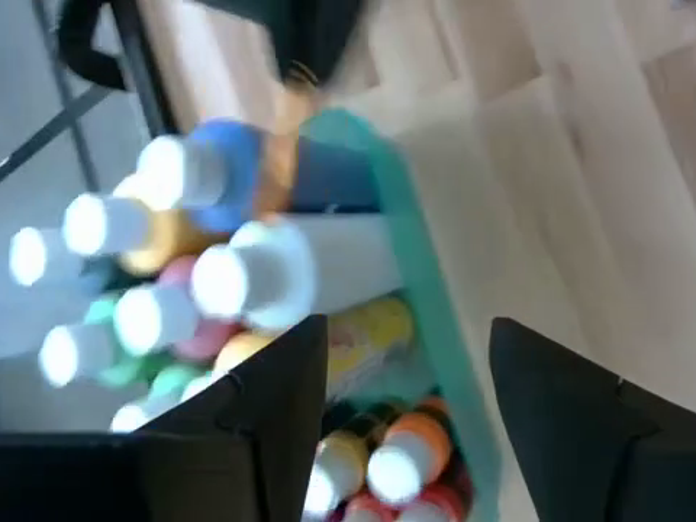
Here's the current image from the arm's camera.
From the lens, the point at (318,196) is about 23.7 centimetres away.
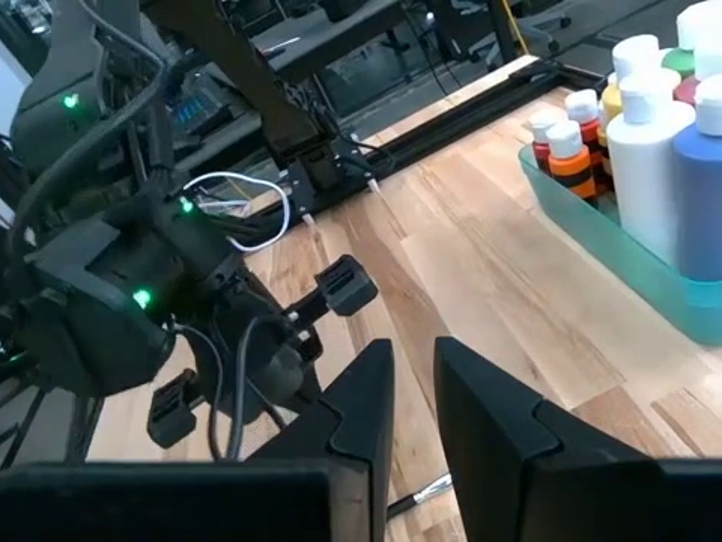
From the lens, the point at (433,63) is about 357.5 centimetres away.
